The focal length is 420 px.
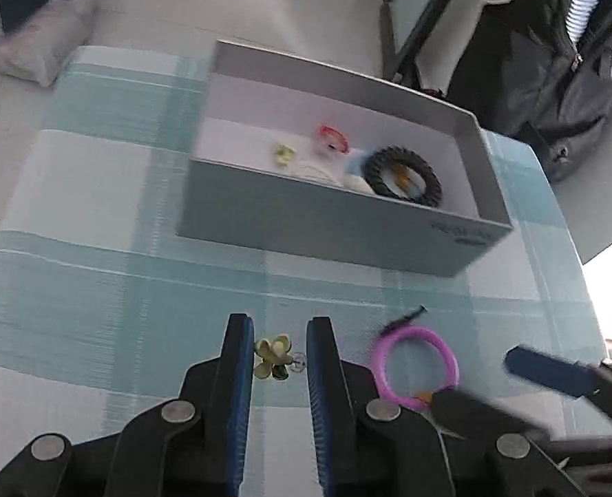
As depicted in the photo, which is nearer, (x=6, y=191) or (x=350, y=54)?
(x=6, y=191)

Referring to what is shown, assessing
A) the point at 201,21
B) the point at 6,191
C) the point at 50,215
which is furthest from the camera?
the point at 201,21

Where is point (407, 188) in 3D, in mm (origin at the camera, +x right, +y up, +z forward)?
(72, 42, 294)

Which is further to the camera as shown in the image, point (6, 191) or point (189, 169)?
point (6, 191)

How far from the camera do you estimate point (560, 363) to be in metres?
0.203

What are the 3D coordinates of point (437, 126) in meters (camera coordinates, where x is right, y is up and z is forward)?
(0.094, 0.085, 0.281)

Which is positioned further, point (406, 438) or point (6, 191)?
point (6, 191)

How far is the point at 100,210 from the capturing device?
0.211m

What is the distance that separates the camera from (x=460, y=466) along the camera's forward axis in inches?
2.74

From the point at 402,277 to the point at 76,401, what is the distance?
19.7 centimetres

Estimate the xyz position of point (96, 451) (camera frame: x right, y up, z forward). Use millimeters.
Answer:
(-41, -41, 70)

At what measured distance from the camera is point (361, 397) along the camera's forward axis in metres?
0.087

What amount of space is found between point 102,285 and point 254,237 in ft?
0.273

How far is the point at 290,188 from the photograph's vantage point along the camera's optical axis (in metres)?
0.188

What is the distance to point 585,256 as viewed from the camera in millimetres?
502

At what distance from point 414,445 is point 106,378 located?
152 mm

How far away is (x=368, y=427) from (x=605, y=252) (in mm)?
557

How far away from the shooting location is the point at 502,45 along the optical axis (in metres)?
0.489

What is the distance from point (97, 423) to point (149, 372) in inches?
1.38

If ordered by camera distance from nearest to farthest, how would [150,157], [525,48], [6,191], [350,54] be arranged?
[150,157]
[525,48]
[6,191]
[350,54]

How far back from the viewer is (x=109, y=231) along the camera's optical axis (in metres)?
0.207

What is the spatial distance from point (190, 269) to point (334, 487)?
6.43 inches

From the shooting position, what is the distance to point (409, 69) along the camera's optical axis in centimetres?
105.9
